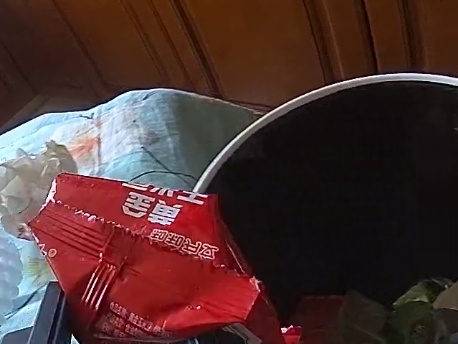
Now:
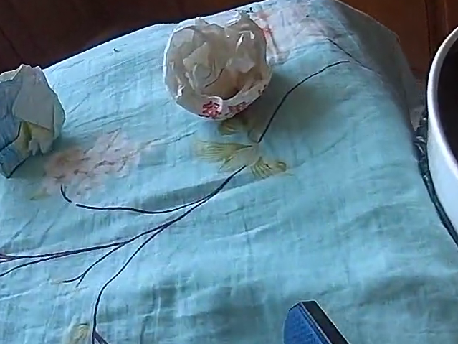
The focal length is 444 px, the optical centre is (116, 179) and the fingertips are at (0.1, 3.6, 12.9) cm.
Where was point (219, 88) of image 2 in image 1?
[28, 215]
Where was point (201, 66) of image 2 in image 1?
[12, 198]
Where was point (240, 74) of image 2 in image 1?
[42, 204]
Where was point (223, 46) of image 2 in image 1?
[34, 176]
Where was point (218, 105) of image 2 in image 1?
[26, 231]
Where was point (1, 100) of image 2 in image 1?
out of view
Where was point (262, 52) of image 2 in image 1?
[65, 178]
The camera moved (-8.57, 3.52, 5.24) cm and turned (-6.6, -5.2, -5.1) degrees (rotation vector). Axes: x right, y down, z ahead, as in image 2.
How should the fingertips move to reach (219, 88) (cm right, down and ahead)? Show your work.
Match in image 1: (28, 215)
Lens distortion: small
Corrected for the turn = (28, 215) rotated by (6.6, 5.2, 5.1) degrees = (69, 158)
Shift in x = 69 - 219 = -150 px
Pixels from centre = 69 - 116 = -47 px
Depth = (focal length * move right - pixels from centre * move ahead) / shift = (444 * (-8.57) - (-47) * 5.24) / (-150) = (-3805.08 - (-246.28)) / (-150) = -3558.8 / (-150) = 23.7 cm
Right of the camera ~ 5.7 cm
Down from the camera ~ -5.0 cm
Offset = (right, down, depth) - fingertips = (5.7, -5.0, 23.7) - (0.1, 3.6, 12.9) = (5.6, -8.6, 10.8) cm
Is that point where the fingertips would close? no
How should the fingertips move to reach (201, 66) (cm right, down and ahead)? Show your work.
Match in image 1: (12, 198)
Lens distortion: small
Corrected for the turn = (12, 198) rotated by (6.6, 5.2, 5.1) degrees = (55, 140)
Shift in x = 55 - 201 = -146 px
Pixels from centre = 55 - 116 = -61 px
Depth = (focal length * move right - pixels from centre * move ahead) / shift = (444 * (-8.57) - (-61) * 5.24) / (-146) = (-3805.08 - (-319.64)) / (-146) = -3485.44 / (-146) = 23.9 cm
Right of the camera ~ 4.7 cm
Down from the camera ~ -6.3 cm
Offset = (right, down, depth) - fingertips = (4.7, -6.3, 23.9) - (0.1, 3.6, 12.9) = (4.6, -9.9, 11.0) cm
Is that point where the fingertips would close? no
